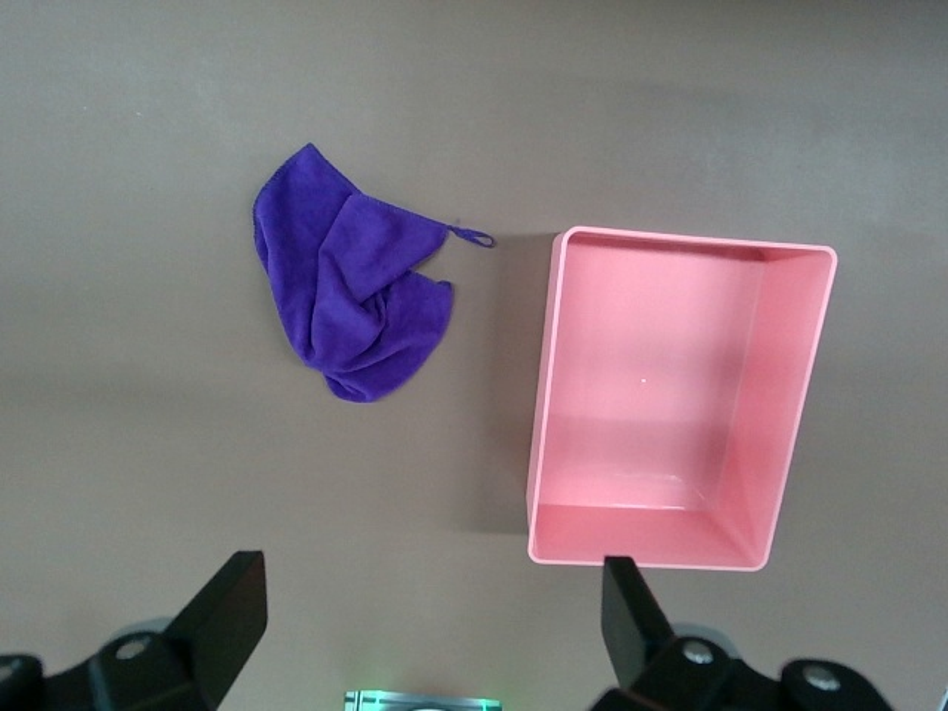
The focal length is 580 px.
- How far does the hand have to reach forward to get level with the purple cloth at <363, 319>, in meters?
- ~0.401 meters
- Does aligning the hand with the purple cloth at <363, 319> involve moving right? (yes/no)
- no
